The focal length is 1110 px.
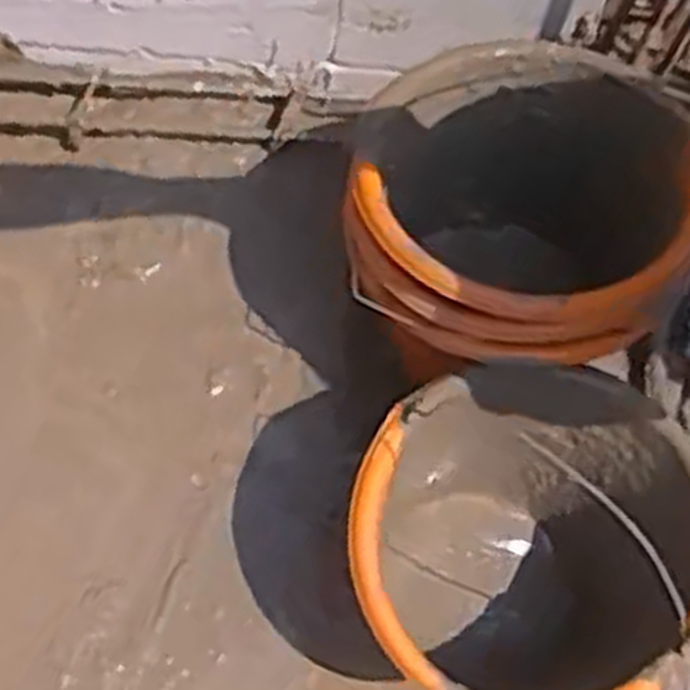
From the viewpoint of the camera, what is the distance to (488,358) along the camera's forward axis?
770mm

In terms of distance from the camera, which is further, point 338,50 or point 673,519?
point 338,50

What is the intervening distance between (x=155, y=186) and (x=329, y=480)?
0.306 metres

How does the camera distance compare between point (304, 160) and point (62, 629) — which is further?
point (304, 160)

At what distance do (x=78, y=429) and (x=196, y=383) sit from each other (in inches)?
4.16

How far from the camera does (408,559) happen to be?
89.0 cm

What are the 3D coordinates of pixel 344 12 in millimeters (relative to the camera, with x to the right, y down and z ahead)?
(-2, -281, 951)

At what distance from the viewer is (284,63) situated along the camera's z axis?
100.0 cm

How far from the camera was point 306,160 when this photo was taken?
3.188 ft

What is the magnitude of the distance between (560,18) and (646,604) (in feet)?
1.562

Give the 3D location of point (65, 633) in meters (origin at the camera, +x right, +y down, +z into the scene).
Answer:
(-0.213, 0.220, 0.821)

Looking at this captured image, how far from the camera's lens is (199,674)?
0.823m

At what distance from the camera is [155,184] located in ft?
3.211

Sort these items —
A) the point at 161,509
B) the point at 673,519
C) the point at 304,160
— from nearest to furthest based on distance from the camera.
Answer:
1. the point at 673,519
2. the point at 161,509
3. the point at 304,160

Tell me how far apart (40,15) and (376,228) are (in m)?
0.394

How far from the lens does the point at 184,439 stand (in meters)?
0.907

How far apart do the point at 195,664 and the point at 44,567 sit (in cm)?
14.0

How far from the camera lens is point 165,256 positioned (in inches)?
37.84

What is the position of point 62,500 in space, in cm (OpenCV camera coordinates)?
(-22.7, 12.5, 86.9)

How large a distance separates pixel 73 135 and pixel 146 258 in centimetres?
13.4

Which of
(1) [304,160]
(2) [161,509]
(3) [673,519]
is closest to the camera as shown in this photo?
(3) [673,519]

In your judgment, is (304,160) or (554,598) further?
(304,160)

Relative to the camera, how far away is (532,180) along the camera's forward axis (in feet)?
3.031
